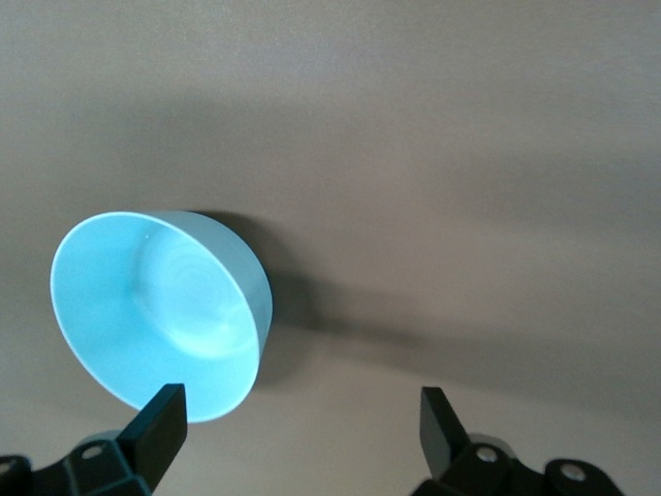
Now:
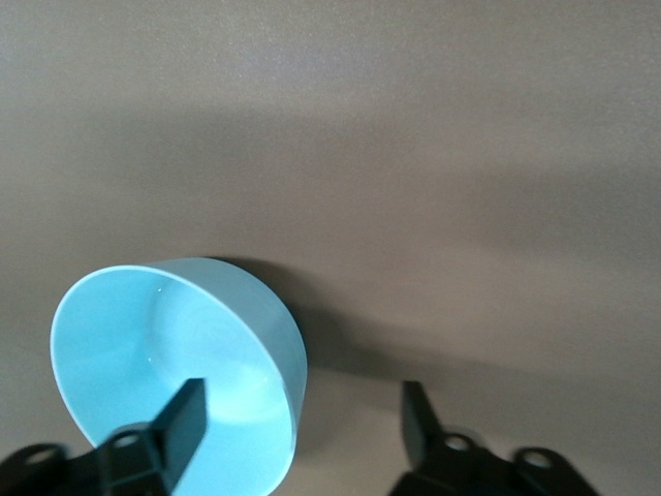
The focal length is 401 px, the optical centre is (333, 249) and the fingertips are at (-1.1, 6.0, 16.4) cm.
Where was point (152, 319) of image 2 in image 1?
[138, 265]
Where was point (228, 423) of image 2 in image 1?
[203, 358]
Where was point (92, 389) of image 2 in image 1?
[86, 326]
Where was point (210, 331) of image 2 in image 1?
[190, 276]
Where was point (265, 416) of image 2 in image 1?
[234, 352]
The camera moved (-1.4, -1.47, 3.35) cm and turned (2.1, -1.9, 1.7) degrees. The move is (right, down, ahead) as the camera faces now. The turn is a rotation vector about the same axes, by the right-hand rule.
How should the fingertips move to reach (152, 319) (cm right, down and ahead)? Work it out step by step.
Match in image 1: (138, 265)
Lens distortion: small
With the camera's turn undone = (138, 265) rotated by (-2.1, 1.9, -1.7) degrees = (155, 285)
Parallax in y = 285 − 319 = -34 px
Pixels from centre = 285 − 249 = 36 px
Depth = (focal length × move down − pixels from centre × move ahead) ÷ parallax = (401 × (-1.47) − 36 × 3.35) ÷ (-34) = (-589.47 − 120.6) ÷ (-34) = -710.07 ÷ (-34) = 20.9 cm
Right of the camera = (x − centre x) × depth ÷ focal length = (152 − 333) × 20.9 ÷ 401 = -9.4 cm
Down from the camera = (y − centre y) × depth ÷ focal length = (319 − 249) × 20.9 ÷ 401 = 3.6 cm
Offset = (right, down, depth) − fingertips = (-9.4, 3.6, 20.9) − (-1.1, 6.0, 16.4) = (-8.3, -2.4, 4.5) cm
Between the fingers? no
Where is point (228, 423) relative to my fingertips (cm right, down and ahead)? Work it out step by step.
Match in image 1: (203, 358)
Lens distortion: small
With the camera's turn undone = (203, 358) rotated by (-2.1, 1.9, -1.7) degrees = (220, 376)
Parallax in y = 376 − 423 = -47 px
Pixels from centre = 376 − 249 = 127 px
Depth = (focal length × move down − pixels from centre × move ahead) ÷ parallax = (401 × (-1.47) − 127 × 3.35) ÷ (-47) = (-589.47 − 425.45) ÷ (-47) = -1014.92 ÷ (-47) = 21.6 cm
Right of the camera = (x − centre x) × depth ÷ focal length = (228 − 333) × 21.6 ÷ 401 = -5.7 cm
Down from the camera = (y − centre y) × depth ÷ focal length = (423 − 249) × 21.6 ÷ 401 = 9.4 cm
Offset = (right, down, depth) − fingertips = (-5.7, 9.4, 21.6) − (-1.1, 6.0, 16.4) = (-4.6, 3.4, 5.2) cm
Between the fingers? no
